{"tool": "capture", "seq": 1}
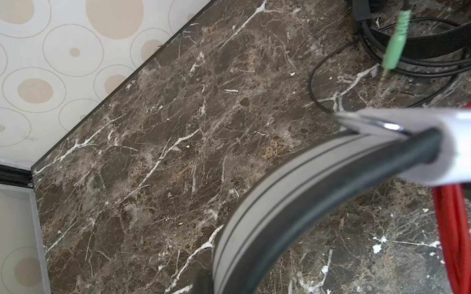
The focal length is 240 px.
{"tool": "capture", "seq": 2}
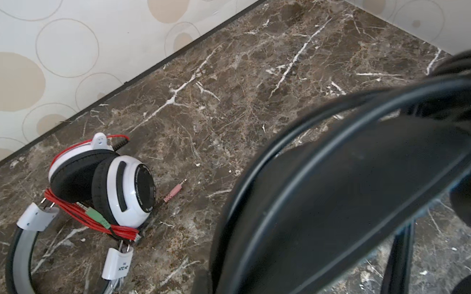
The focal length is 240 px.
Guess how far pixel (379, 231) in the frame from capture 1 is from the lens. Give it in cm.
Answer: around 30.0 cm
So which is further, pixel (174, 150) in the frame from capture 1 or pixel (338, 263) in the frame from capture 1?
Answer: pixel (174, 150) in the frame from capture 1
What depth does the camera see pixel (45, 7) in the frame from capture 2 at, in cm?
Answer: around 35.9 cm
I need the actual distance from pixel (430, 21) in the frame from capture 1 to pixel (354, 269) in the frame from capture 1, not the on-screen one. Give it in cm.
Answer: around 32.7 cm
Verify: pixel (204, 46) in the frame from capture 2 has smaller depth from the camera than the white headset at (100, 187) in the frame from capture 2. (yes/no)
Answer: no
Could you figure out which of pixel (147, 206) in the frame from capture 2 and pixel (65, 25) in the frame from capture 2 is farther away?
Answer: pixel (65, 25) in the frame from capture 2
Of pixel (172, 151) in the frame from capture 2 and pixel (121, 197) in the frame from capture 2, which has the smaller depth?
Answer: pixel (121, 197) in the frame from capture 2
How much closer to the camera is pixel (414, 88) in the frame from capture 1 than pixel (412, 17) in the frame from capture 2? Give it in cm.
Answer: 26.9 cm
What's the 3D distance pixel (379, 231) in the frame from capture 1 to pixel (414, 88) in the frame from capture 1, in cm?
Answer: around 18.0 cm
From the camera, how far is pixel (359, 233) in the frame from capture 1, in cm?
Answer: around 30.5 cm
